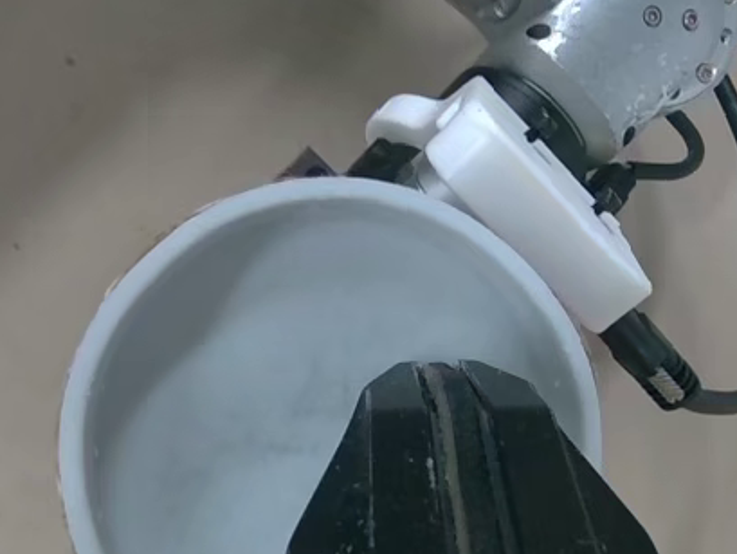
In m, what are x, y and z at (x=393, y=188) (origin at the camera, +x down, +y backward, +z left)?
(-0.011, -0.092, -0.003)

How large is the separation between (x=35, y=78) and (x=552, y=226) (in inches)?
6.71

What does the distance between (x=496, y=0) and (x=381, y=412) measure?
0.499 feet

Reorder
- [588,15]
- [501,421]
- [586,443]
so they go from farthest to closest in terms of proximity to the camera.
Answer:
[588,15], [586,443], [501,421]

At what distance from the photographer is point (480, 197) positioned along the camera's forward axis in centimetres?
10.5

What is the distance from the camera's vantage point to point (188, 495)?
9.5 cm

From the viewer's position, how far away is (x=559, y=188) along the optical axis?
0.346 feet

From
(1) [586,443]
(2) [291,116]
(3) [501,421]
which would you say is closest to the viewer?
(3) [501,421]

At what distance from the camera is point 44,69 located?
0.694ft

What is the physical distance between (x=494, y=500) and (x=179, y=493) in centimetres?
4.8

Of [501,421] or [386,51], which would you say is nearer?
[501,421]

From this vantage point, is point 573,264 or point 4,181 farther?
point 4,181

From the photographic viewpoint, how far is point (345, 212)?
94 mm

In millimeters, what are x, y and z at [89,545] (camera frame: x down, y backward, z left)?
(30, -76, 31)

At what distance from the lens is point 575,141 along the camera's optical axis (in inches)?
6.91

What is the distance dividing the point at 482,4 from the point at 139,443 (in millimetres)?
156

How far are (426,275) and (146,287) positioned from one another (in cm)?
3.9

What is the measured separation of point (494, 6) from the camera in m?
0.20

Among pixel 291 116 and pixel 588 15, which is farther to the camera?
pixel 291 116

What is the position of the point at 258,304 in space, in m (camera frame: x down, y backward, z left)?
(0.004, -0.099, 0.015)

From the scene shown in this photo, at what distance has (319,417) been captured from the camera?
4.08 inches

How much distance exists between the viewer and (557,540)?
59mm
